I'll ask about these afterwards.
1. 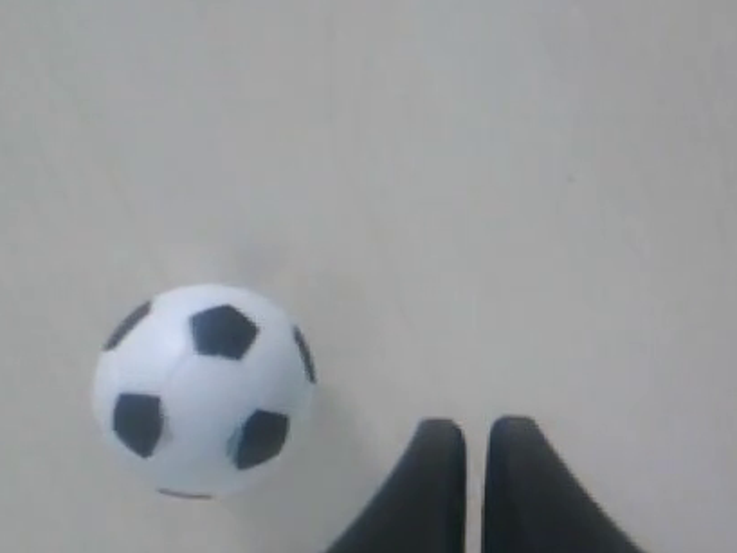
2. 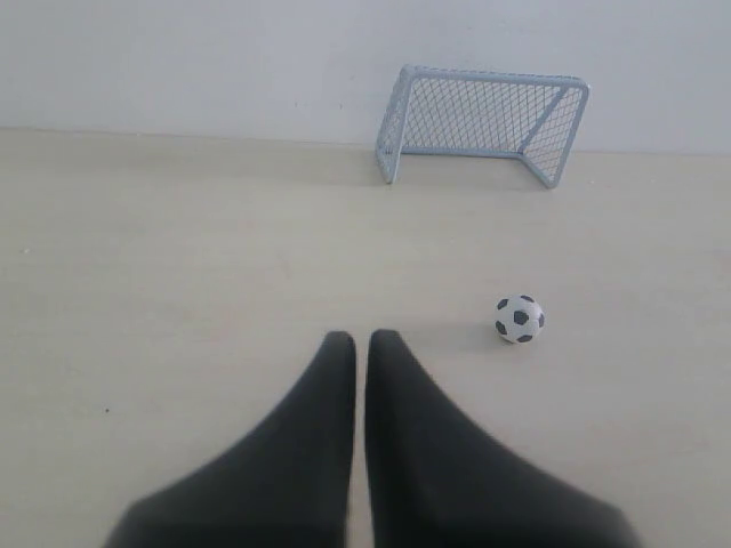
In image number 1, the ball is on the left.
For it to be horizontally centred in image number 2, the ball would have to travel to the left.
